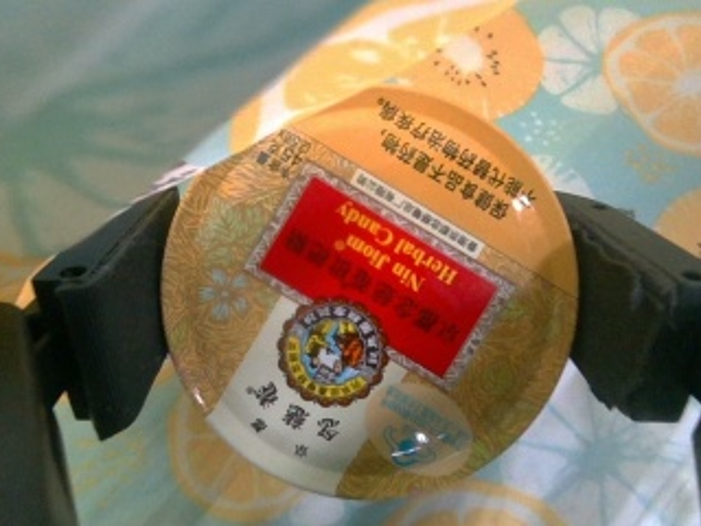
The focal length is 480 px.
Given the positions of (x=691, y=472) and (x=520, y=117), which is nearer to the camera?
(x=691, y=472)

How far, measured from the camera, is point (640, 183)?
0.13 metres

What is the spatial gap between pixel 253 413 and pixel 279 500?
0.124 ft

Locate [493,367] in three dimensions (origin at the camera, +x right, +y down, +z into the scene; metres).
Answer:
(0.022, 0.016, 0.075)

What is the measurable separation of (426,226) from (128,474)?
81 mm

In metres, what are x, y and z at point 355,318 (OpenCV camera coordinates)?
(0.001, 0.009, 0.074)

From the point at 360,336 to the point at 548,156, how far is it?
8.7cm

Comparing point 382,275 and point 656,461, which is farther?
point 656,461

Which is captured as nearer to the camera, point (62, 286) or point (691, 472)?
point (62, 286)

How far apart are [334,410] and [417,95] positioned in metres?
0.05

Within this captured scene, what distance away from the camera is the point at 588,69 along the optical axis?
0.470 ft

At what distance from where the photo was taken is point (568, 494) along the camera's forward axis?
0.10 metres

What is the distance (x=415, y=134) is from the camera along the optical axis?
2.83 inches

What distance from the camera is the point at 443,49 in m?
0.14

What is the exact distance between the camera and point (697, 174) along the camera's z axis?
0.431ft

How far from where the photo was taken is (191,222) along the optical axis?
0.07m

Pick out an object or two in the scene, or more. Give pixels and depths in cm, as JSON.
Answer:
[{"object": "candy tin", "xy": [366, 294], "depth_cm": 7.3}]

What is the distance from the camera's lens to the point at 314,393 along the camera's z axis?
2.92 inches
